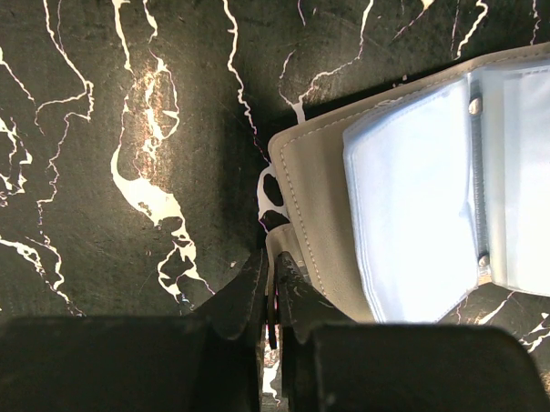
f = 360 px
### What distance separates the surface at column 170, row 258 from the surface at column 244, row 53?
approximately 86 millimeters

### closest to cam between the surface at column 199, row 243 and the surface at column 165, row 59?
the surface at column 165, row 59

### I want to know how far the surface at column 165, row 59 is from the surface at column 138, row 22.
approximately 13 millimeters

### Quick one: depth of the surface at column 138, row 22?
approximately 113 millimeters

